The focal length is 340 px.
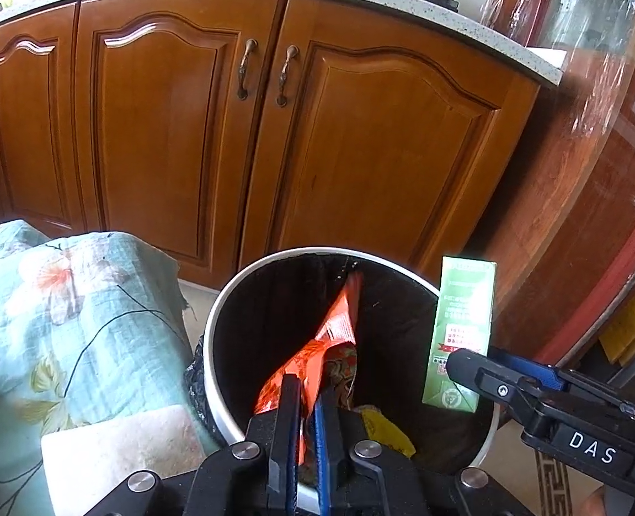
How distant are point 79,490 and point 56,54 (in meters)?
0.94

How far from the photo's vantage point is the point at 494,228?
746 millimetres

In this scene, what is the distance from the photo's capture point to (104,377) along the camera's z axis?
0.18m

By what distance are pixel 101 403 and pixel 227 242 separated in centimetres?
67.5

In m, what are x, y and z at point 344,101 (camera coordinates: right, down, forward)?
(0.051, -0.288, 0.591)

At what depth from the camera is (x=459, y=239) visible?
712mm

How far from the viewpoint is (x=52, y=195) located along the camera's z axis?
82.1 cm

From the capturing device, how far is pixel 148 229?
84.6cm

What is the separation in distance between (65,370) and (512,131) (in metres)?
0.73

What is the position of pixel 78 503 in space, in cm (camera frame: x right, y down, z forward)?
(-11.0, 10.8, 9.9)

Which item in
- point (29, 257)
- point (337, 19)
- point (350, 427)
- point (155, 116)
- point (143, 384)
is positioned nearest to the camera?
point (350, 427)

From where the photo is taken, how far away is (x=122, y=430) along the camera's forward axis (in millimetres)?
132

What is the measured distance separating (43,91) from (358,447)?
1037mm

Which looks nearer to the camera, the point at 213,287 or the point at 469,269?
the point at 469,269

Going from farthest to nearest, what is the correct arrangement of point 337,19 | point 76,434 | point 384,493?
point 337,19
point 76,434
point 384,493

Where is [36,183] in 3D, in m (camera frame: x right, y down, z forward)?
(-0.867, -0.264, 0.800)

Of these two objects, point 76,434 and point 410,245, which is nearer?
point 76,434

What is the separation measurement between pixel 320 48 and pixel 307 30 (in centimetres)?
4.3

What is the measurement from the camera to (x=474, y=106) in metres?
0.55

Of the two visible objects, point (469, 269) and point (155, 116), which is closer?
point (469, 269)

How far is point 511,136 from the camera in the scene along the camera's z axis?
1.837 ft

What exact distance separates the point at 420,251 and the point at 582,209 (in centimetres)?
37.4

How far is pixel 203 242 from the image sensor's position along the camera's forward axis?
843mm
